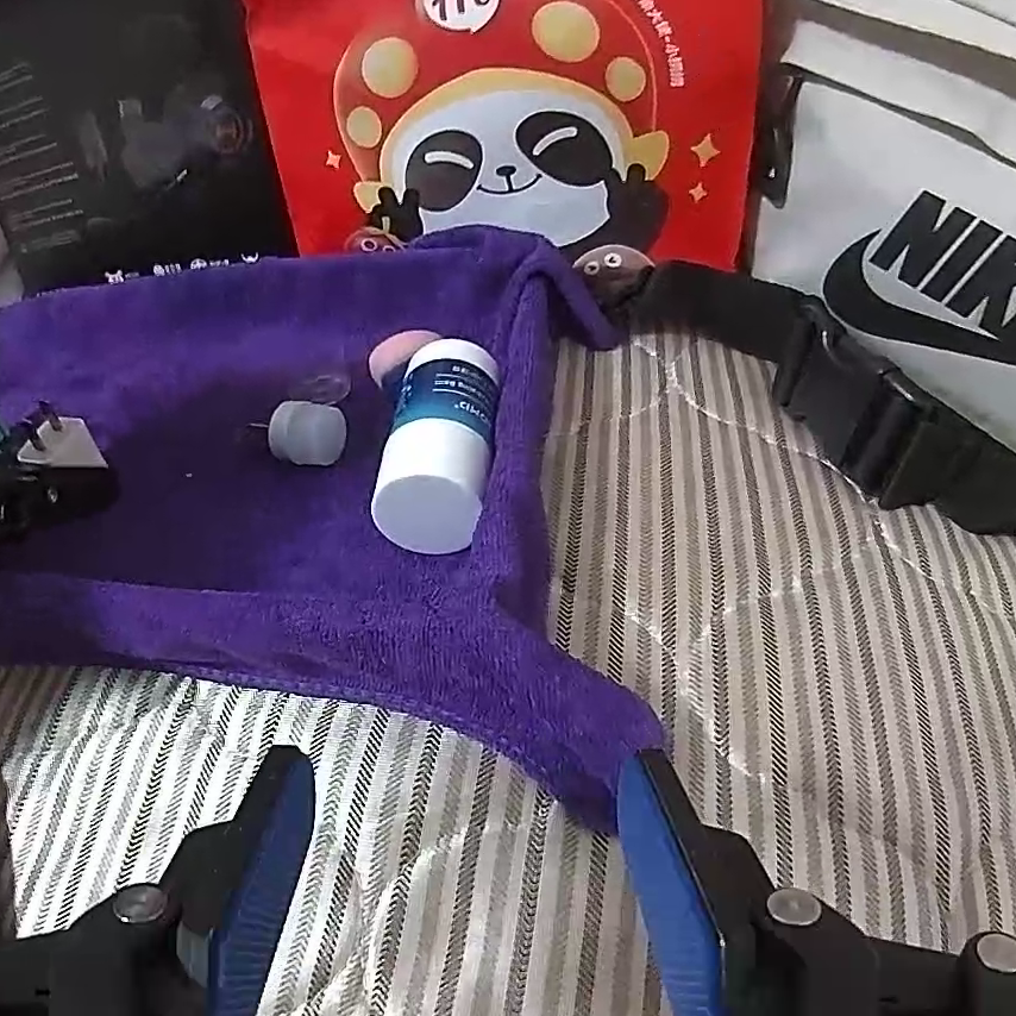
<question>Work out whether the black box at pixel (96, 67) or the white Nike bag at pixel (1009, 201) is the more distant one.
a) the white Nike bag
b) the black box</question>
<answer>b)</answer>
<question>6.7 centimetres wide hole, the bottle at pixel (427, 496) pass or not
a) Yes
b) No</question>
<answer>a)</answer>
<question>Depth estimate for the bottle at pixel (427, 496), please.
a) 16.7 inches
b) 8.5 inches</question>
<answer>b)</answer>
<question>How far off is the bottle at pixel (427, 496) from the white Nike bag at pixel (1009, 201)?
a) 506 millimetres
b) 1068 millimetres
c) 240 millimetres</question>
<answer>c)</answer>
